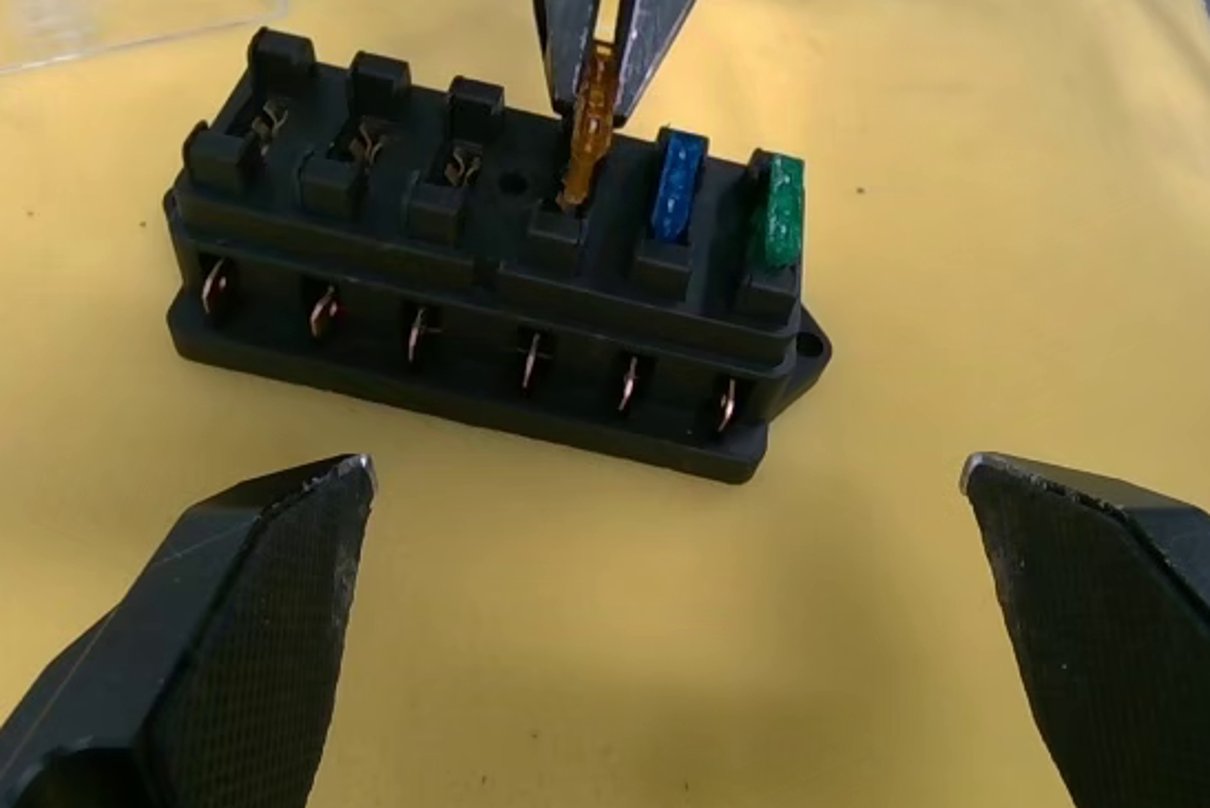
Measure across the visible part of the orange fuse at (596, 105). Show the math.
Actual size: about 2.2 cm
Opposite edges: (578, 207), (608, 43)
Apparent size = sqrt((608 - 578)^2 + (207 - 43)^2) = 167 px
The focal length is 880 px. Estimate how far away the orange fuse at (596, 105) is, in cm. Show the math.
Distance = focal length * actual size / apparent size = 880 * 2.2 / 167 = 11.6 cm
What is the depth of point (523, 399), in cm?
13.4
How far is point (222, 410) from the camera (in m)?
0.136
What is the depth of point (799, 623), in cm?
12.7
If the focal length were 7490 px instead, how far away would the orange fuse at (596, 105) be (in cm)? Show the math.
Distance = focal length * actual size / apparent size = 7490 * 2.2 / 167 = 98.7 cm
